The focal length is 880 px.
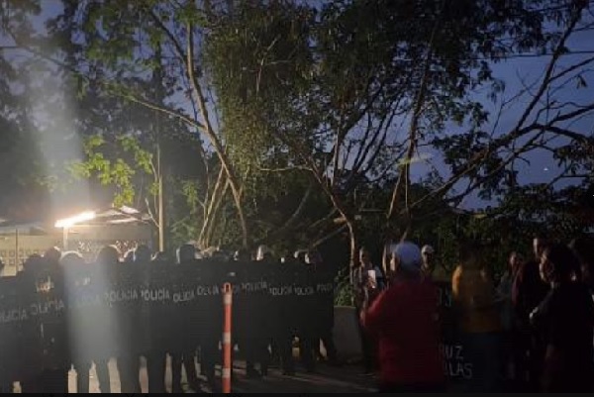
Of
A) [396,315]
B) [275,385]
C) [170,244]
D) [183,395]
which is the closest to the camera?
[396,315]

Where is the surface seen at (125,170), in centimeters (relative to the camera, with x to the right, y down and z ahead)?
(-338, -55, 1738)

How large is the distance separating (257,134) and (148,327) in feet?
20.4

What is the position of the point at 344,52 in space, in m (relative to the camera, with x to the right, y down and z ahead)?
(0.79, -2.43, 14.77)

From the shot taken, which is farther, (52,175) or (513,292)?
(52,175)

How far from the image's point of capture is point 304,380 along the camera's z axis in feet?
38.9

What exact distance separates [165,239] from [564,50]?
8.23 metres

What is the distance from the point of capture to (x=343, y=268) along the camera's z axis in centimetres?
2044

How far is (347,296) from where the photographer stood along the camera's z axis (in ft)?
53.3

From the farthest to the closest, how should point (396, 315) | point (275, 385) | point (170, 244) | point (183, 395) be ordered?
point (170, 244), point (275, 385), point (183, 395), point (396, 315)

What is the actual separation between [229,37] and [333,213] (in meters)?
5.16

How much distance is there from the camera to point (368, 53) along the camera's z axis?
14867mm

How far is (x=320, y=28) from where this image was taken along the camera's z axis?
15.1 meters

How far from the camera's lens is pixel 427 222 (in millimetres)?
18344

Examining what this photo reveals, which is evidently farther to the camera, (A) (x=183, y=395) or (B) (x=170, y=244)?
(B) (x=170, y=244)

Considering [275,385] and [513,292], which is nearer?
[513,292]

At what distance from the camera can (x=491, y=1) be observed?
15.6m

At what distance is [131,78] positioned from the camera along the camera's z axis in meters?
16.4

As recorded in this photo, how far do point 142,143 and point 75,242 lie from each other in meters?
3.99

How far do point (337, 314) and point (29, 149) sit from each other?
48.1ft

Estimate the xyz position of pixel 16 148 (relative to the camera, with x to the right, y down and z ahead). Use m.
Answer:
(-8.47, -1.49, 26.67)

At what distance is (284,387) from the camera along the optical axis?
37.1 ft

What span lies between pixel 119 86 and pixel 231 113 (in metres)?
2.05
